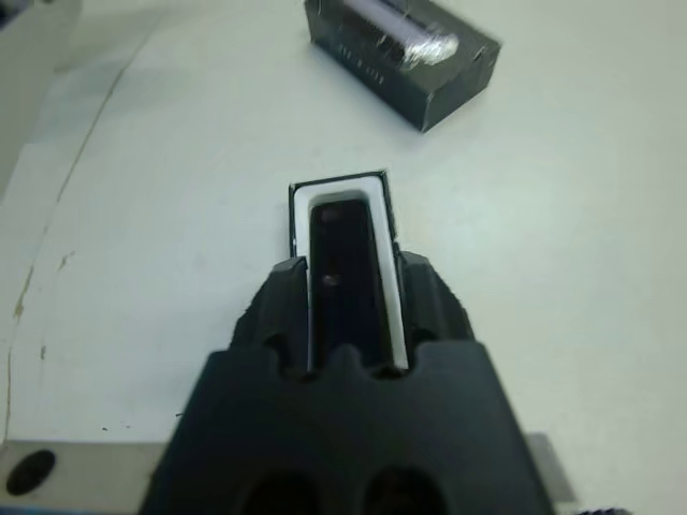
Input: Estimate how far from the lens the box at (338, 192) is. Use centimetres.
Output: Maybe 14.8 centimetres.
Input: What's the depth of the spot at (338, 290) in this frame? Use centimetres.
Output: Looks like 12.6 centimetres.
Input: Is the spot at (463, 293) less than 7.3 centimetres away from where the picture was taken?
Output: no
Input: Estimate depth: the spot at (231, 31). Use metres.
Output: Maybe 0.228 metres.
